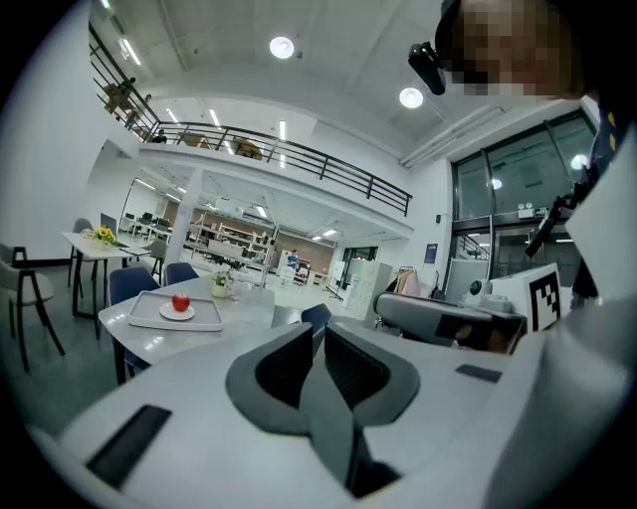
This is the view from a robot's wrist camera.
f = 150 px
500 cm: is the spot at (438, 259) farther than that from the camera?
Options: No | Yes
No
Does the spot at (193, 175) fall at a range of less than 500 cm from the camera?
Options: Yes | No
Yes
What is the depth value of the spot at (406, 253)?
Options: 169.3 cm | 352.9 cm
352.9 cm
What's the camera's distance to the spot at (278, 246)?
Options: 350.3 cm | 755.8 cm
755.8 cm
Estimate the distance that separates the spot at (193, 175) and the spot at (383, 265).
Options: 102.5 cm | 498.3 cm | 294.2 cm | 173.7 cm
498.3 cm
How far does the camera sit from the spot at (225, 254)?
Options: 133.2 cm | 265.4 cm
265.4 cm
